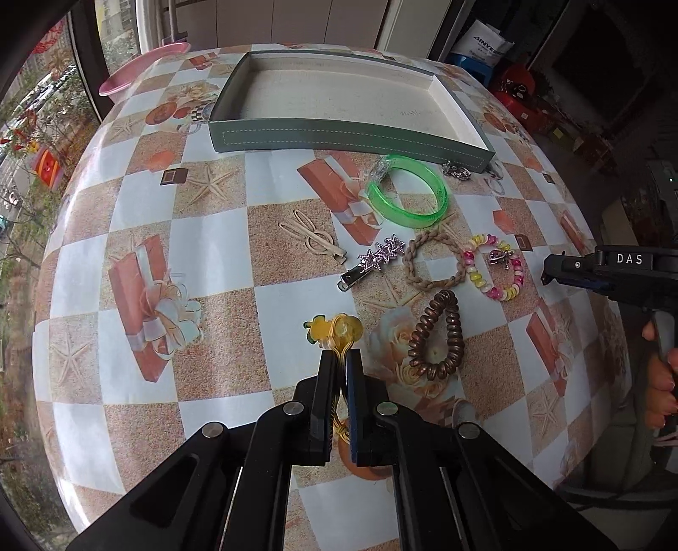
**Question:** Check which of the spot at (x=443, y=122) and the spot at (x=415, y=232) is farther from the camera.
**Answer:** the spot at (x=443, y=122)

